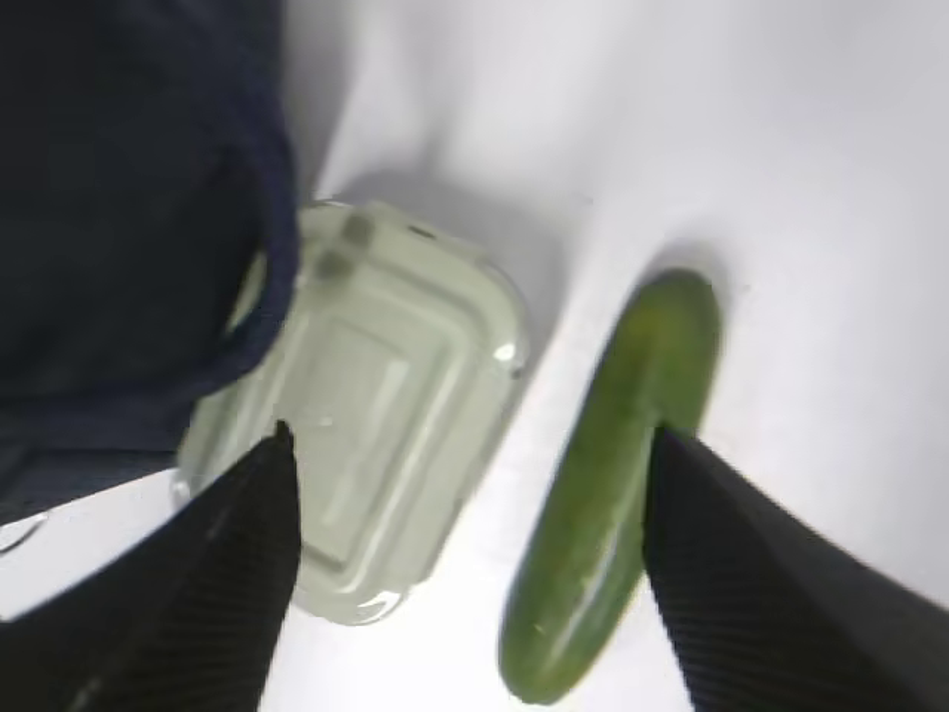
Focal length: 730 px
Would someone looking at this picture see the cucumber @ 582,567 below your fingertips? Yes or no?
Yes.
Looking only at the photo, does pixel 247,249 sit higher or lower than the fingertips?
Pixel 247,249 is higher in the photo.
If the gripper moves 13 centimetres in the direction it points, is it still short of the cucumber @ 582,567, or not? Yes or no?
No.
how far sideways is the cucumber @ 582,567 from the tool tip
For the cucumber @ 582,567: 41 millimetres right.
